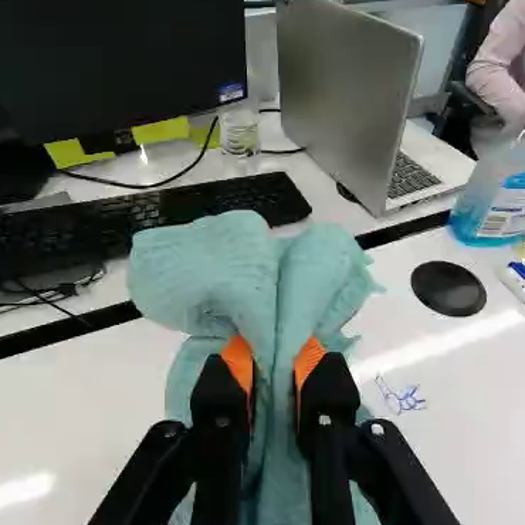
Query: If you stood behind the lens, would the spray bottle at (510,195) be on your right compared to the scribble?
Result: yes
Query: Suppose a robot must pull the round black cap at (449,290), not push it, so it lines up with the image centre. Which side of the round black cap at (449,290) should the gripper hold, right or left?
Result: left
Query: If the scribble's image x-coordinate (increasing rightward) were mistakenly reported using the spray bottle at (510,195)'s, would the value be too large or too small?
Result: too large
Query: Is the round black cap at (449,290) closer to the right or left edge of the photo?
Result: right
